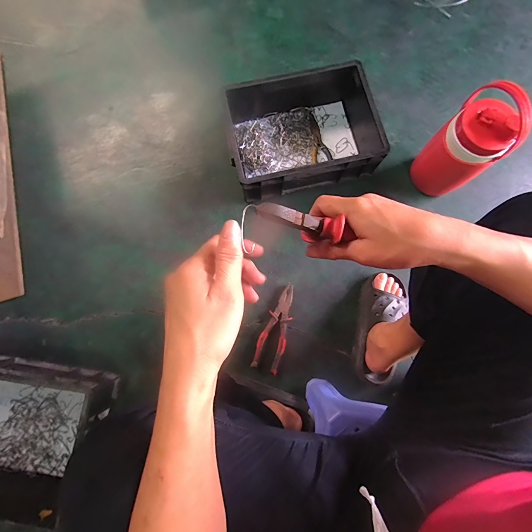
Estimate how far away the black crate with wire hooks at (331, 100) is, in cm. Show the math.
Edge pixels: (228, 147), (378, 111)
Actual size: about 38.2 cm
Size in pixels = sqrt((378 - 228)^2 + (147 - 111)^2) = 154 px
Focal length: about 280 px
Distance = focal length * actual size / size in pixels = 280 * 38.2 / 154 = 69.5 cm
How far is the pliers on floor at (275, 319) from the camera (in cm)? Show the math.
Edge pixels: (283, 289), (257, 365)
Actual size: about 18.4 cm
Size in pixels = sqrt((283 - 257)^2 + (365 - 289)^2) = 80 px
Distance = focal length * actual size / size in pixels = 280 * 18.4 / 80 = 64.4 cm
